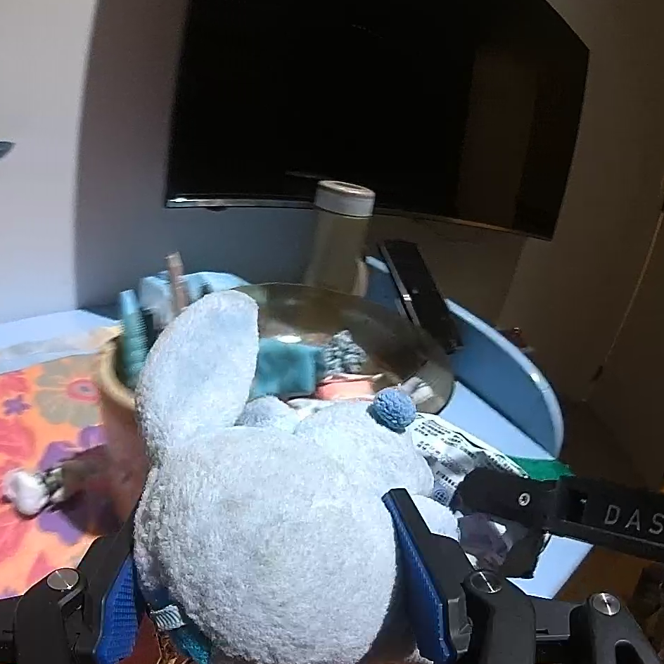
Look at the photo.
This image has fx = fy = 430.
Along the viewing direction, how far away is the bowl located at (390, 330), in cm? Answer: 50.8 centimeters.
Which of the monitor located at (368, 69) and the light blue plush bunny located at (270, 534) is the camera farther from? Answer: The monitor.
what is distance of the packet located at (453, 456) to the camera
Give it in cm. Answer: 18.1 centimeters.
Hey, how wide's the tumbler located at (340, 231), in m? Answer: 0.064 meters.
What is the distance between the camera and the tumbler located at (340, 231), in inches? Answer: 19.4 inches.
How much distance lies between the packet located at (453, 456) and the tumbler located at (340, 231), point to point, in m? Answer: 0.378 meters.
